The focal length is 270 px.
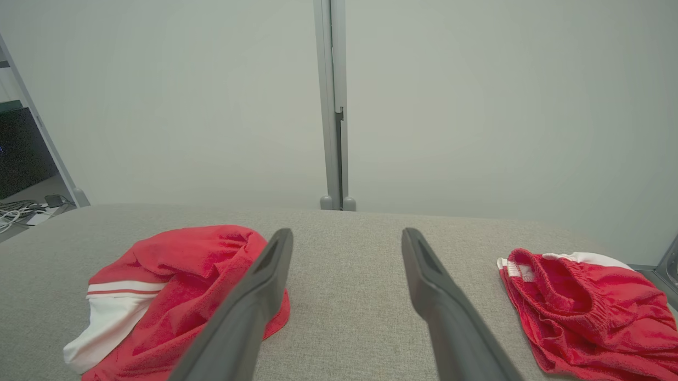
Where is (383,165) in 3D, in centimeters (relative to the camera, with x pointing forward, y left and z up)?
(78.3, -12.7, 7.1)

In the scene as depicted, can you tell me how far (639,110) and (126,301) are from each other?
3.387ft

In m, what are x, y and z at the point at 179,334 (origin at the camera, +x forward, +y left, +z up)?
(0.223, 0.139, -0.125)

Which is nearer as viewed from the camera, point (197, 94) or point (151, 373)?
point (151, 373)

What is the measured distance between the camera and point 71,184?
3.309 ft

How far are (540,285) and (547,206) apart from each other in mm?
598

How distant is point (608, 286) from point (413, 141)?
1.765ft

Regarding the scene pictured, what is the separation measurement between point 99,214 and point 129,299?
1.302ft

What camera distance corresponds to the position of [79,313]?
29.3cm

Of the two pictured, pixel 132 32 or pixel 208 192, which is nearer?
pixel 132 32

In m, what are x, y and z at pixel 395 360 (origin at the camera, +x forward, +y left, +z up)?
(0.234, -0.051, -0.156)

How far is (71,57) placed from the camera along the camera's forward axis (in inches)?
31.83

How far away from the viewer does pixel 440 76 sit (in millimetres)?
662

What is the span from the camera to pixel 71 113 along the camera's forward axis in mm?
893

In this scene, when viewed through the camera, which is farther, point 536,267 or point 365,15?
point 365,15

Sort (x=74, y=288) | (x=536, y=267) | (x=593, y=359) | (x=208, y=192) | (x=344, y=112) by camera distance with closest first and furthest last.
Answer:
(x=593, y=359), (x=536, y=267), (x=74, y=288), (x=344, y=112), (x=208, y=192)

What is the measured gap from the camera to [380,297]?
300 millimetres

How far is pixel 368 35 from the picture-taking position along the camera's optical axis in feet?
2.15

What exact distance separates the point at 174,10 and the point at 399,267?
0.84 m

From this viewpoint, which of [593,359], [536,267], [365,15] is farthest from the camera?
[365,15]

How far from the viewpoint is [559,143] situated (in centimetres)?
67.0

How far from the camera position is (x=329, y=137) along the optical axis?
783 mm

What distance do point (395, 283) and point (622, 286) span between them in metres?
0.23
